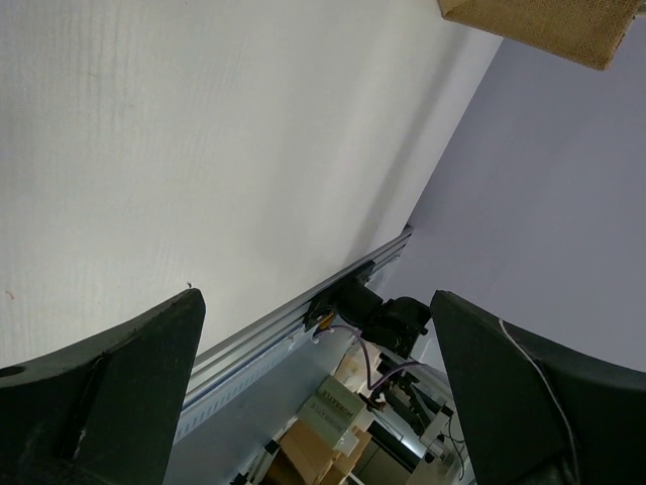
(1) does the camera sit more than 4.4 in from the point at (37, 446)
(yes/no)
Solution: no
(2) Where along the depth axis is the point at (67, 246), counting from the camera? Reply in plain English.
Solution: Judging by eye, the point at (67, 246) is 7.5 in from the camera.
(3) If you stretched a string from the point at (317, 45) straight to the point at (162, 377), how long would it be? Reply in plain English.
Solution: The actual distance between the point at (317, 45) and the point at (162, 377) is close to 9.2 in.
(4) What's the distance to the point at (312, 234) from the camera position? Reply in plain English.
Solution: In this image, the depth of the point at (312, 234) is roughly 17.2 in.
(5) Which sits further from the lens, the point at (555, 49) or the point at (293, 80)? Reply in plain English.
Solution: Of the point at (293, 80) and the point at (555, 49), the one sitting further away is the point at (555, 49).
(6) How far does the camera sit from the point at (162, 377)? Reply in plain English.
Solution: The scene depth at the point at (162, 377) is 4.3 in.
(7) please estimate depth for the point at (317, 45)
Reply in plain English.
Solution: In this image, the depth of the point at (317, 45) is roughly 10.4 in.
